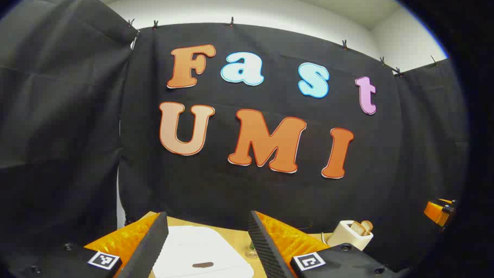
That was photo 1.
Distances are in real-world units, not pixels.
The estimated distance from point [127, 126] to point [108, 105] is 20 cm.
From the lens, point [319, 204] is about 87 cm away.
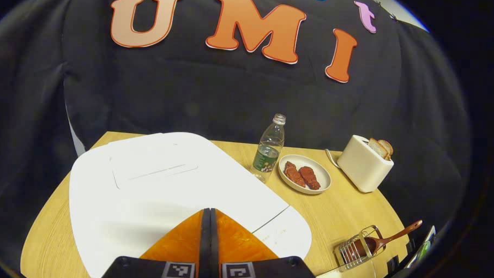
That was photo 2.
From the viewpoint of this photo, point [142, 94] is 59 cm away.
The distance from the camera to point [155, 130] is 69 cm.
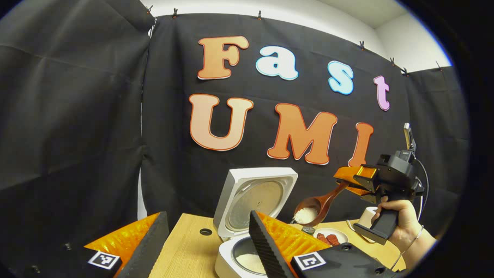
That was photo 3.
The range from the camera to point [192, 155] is 89 cm.
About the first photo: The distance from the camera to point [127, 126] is 87 cm.
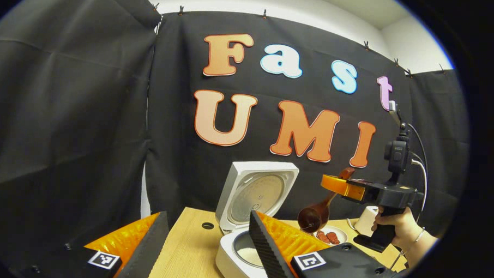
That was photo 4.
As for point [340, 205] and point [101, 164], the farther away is point [340, 205].
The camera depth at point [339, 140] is 89 cm.
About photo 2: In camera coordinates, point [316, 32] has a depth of 55 cm.
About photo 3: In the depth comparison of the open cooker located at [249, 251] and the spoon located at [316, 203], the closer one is the spoon.
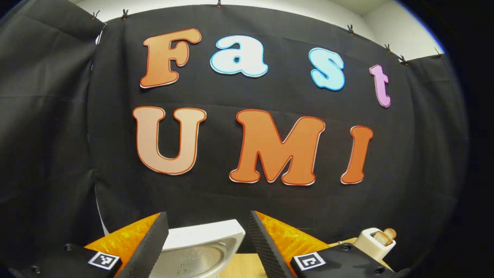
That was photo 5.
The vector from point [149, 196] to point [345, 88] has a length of 105 cm.
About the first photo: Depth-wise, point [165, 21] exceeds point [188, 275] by 63 cm.
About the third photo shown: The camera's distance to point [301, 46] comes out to 86 cm.
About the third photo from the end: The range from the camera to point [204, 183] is 90 cm.
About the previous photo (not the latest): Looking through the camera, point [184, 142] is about 94 cm away.
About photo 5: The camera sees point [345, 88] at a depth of 68 cm.
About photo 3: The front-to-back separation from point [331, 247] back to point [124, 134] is 61 cm.
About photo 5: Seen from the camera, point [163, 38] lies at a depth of 60 cm.
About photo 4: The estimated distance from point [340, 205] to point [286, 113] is 73 cm.
